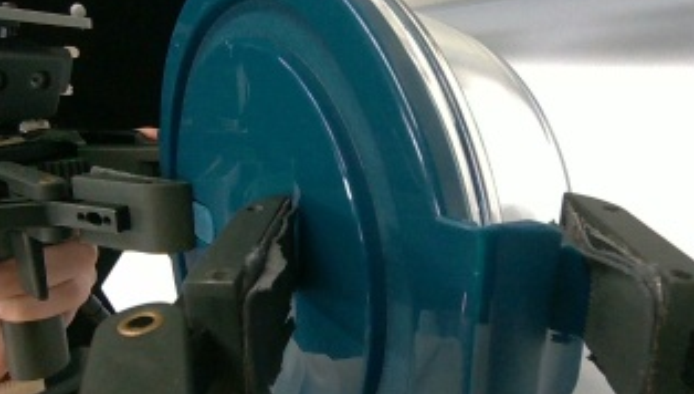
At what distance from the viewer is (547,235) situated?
66mm

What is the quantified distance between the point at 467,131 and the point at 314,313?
0.047 meters

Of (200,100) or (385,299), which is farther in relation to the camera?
(200,100)

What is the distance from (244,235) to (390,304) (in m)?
0.026

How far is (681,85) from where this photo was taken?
0.166 m

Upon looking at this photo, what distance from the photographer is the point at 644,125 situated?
170mm

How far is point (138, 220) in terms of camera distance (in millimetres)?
160

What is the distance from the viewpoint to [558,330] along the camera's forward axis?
0.078 meters

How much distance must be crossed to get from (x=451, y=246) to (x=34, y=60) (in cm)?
22.4

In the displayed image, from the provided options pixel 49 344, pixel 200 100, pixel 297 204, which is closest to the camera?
pixel 297 204

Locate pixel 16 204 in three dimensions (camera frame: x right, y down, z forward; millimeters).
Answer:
(-108, 3, 165)

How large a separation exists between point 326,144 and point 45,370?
9.29 inches

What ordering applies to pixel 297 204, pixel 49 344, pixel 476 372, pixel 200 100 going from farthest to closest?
pixel 49 344, pixel 200 100, pixel 297 204, pixel 476 372

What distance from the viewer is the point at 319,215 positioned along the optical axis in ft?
0.293

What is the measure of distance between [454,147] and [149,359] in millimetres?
49

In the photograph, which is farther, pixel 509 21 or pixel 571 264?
pixel 509 21

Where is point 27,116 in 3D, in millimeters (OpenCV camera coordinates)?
(-142, -36, 226)

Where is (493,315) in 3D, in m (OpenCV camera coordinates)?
(0.020, 0.016, 0.063)

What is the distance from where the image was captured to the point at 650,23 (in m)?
0.187

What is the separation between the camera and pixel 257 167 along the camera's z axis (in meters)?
0.114

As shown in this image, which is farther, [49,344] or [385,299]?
[49,344]

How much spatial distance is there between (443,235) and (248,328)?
30 mm

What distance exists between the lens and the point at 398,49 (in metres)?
0.074
